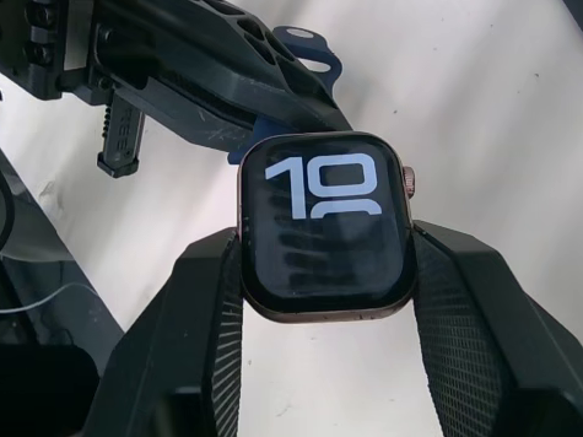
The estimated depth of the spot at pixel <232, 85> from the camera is 10.0 cm.
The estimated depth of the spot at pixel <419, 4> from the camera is 18.9 cm.
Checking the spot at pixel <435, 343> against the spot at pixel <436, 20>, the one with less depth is the spot at pixel <435, 343>.
